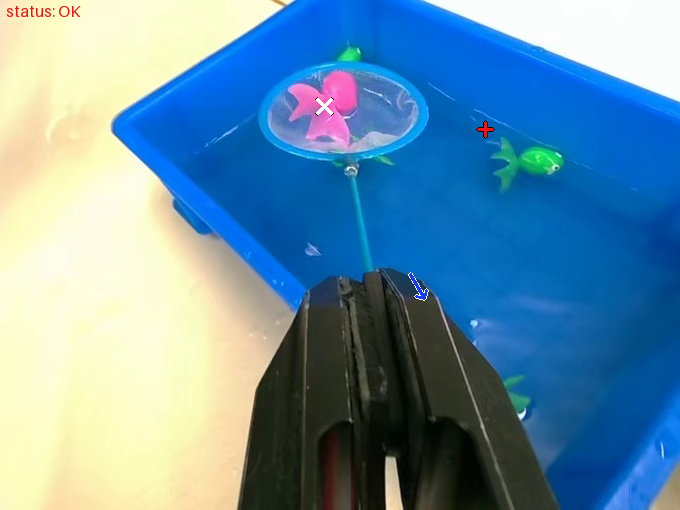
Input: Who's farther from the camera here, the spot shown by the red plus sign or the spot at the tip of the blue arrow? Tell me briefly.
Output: The spot shown by the red plus sign is further.
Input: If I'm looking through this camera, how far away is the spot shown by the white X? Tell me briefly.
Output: Approximately 225 millimeters.
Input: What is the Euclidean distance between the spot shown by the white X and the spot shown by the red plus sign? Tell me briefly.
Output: Estimated: 103 millimeters.
